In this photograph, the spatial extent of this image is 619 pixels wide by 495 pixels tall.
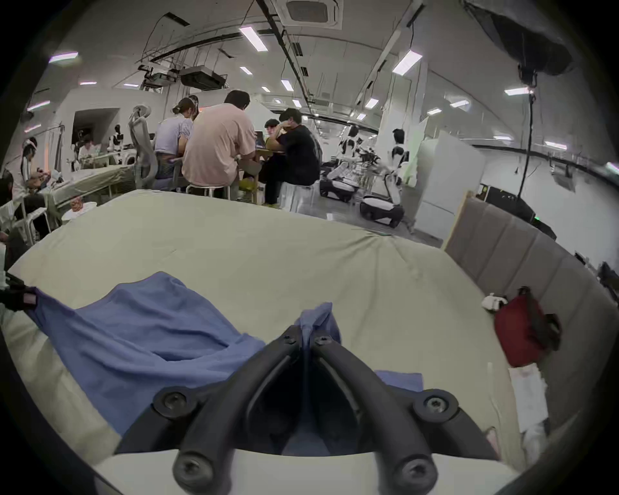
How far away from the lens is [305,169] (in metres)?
1.65

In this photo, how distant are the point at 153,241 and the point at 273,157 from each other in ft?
4.91

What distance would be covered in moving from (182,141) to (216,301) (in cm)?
162.7

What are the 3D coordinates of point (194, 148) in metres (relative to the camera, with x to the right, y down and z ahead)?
(-0.845, -0.733, 1.052)

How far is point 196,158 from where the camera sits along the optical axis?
1.10 metres

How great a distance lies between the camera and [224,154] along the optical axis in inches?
44.85

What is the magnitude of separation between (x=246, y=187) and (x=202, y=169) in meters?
0.62

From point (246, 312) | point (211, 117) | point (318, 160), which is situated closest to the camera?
point (246, 312)

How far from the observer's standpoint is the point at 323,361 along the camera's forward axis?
76mm

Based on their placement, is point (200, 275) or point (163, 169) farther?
point (163, 169)

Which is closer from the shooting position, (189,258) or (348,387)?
(348,387)

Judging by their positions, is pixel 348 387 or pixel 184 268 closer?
pixel 348 387

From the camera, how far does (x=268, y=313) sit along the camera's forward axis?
1.112ft

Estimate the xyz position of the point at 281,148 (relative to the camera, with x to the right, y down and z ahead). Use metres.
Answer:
(-0.262, -0.940, 1.550)

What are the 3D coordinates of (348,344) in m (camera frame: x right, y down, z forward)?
(0.074, 0.182, 0.311)

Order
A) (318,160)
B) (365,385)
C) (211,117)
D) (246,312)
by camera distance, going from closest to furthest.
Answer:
(365,385)
(246,312)
(211,117)
(318,160)

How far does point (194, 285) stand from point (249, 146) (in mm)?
1220

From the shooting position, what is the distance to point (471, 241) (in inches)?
23.19

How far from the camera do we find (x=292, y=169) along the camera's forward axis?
1.65 metres

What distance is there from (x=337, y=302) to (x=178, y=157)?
1.73 m

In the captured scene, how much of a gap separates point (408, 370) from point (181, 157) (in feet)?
6.43

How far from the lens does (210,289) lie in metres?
0.35

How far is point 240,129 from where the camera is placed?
1.11 meters
